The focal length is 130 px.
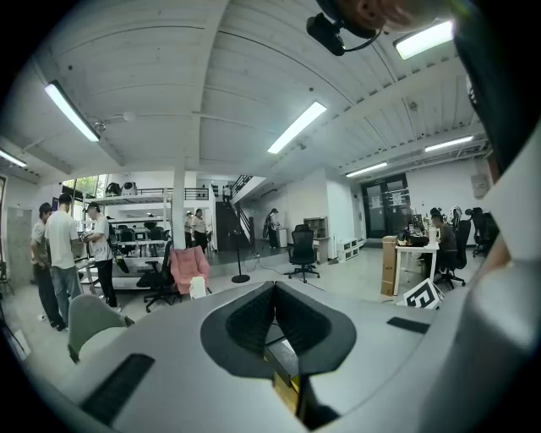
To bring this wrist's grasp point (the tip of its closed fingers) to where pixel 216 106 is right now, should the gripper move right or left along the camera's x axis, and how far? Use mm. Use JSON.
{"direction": "left", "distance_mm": 816}

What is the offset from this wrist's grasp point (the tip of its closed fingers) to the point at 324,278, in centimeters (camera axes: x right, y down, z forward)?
(104.3, 121.9, 233.6)

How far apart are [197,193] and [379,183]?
30.913 feet

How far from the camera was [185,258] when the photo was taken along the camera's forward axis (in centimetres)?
201.2

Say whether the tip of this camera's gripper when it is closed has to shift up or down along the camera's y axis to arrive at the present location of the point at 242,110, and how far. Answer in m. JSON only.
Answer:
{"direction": "up", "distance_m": 1.644}

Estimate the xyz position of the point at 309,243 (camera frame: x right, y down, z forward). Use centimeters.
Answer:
(80.2, 56.2, 278.7)

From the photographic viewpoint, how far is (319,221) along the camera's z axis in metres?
3.714

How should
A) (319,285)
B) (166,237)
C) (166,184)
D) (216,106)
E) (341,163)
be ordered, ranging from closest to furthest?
(216,106)
(166,237)
(319,285)
(341,163)
(166,184)

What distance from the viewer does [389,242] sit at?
142.5 cm

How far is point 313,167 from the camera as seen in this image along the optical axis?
12.217 feet

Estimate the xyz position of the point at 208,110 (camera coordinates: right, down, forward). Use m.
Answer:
(-0.958, -1.577, 1.419)

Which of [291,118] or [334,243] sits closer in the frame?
[291,118]

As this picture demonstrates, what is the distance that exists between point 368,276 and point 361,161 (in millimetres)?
3087

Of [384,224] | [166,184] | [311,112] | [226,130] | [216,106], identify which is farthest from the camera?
[166,184]

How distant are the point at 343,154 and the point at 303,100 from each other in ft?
6.651

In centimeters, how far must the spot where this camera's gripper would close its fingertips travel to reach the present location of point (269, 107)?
219.6

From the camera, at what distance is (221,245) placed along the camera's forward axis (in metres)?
4.498

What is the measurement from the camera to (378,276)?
81.66 inches

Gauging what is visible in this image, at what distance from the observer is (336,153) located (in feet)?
9.367

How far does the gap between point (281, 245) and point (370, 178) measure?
13.505 feet

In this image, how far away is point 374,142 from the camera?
2229 millimetres

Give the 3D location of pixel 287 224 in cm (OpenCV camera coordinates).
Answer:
(53.0, 24.6, 488.6)

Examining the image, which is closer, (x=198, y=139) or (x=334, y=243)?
(x=198, y=139)

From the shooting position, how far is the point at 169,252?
1814mm

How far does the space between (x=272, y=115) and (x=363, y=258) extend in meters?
4.166

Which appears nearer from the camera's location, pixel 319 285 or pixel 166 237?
pixel 166 237

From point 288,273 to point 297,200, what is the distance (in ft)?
8.375
